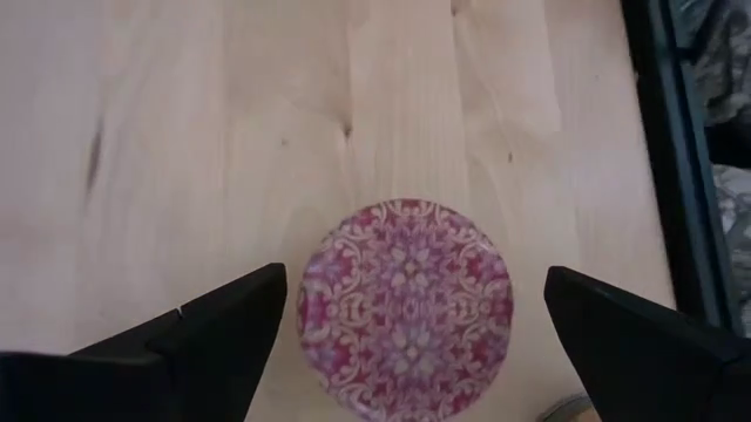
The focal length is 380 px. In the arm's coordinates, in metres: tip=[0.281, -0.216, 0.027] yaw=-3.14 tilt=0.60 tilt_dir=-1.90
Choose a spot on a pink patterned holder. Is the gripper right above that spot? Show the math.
Pink patterned holder: pixel (405, 310)
Going straight down, the gripper lands at: (407, 282)
Error right in the picture ~ -0.001 m
Error up in the picture ~ -0.008 m
Picture right, in the arm's axes = (cos(yaw), sin(yaw)) = (cos(-3.14), sin(-3.14)) = (-1.000, -0.002)
Picture up, in the arm's axes = (-sin(yaw), cos(yaw)) = (0.002, -1.000)
Move = error right * picture right + error up * picture up = -0.001 * (-1.000, -0.002) + (-0.008) * (0.002, -1.000) = (0.001, 0.008) m
Target = tip + move = (0.281, -0.216) + (0.001, 0.008) = (0.282, -0.208) m
Length of the move = sqrt(0.001**2 + 0.008**2) = 0.008 m
Lined up (within 0.02 m)? 0.008 < 0.02, so yes
